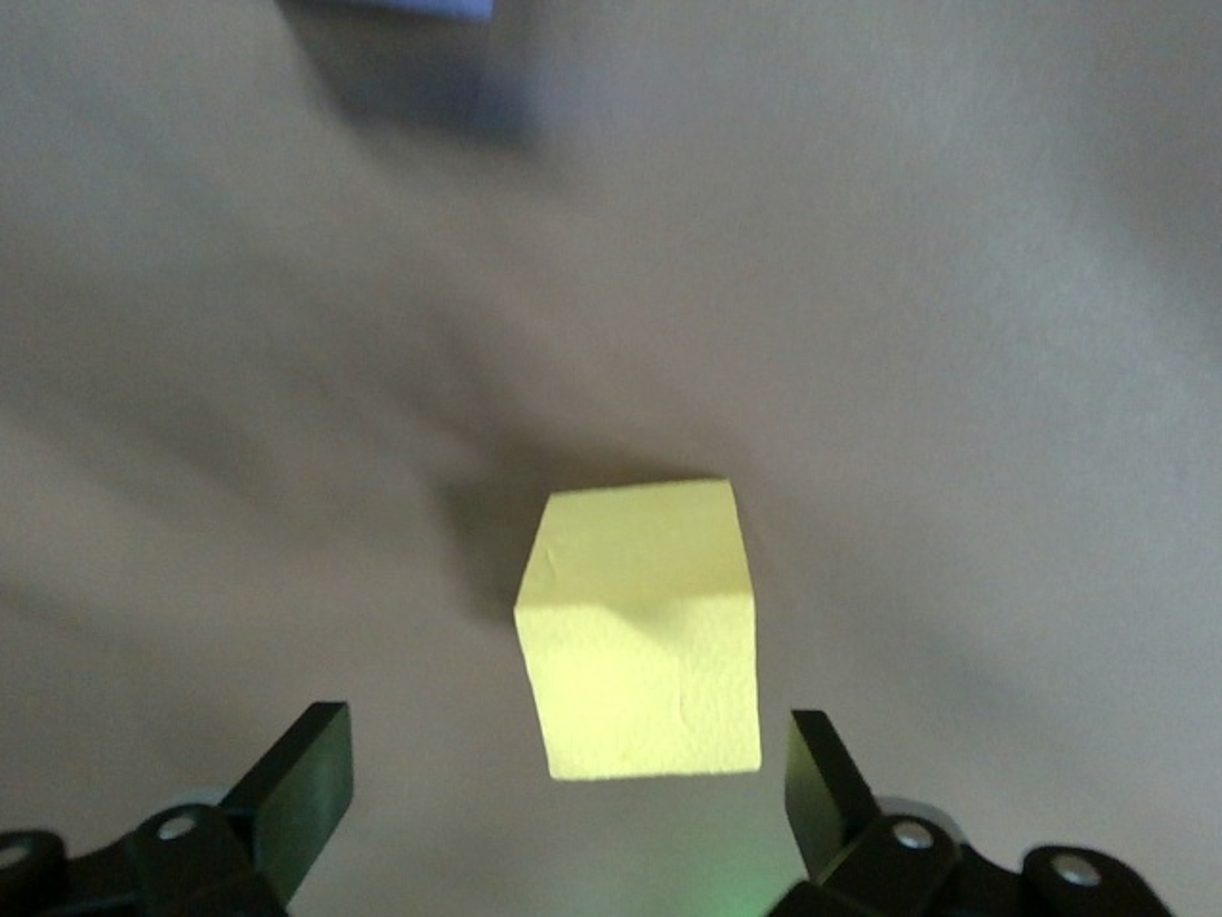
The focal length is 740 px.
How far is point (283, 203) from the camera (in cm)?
20.1
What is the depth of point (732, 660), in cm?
17.4
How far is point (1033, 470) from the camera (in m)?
0.22
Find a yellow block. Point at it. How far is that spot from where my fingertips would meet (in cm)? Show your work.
Where the fingertips would meet: at (570, 746), depth ≈ 16.4 cm
Yellow block: at (634, 612), depth ≈ 17.1 cm
Ahead = object depth − fingertip depth = 17.1 − 16.4 = 0.7 cm
Right of the fingertips ≈ 1.4 cm
Down from the fingertips ≈ -2.9 cm
Straight-line distance = √(ahead² + right² + down²) = √(0.7² + 1.4² + (-2.9)²) = 3.3 cm
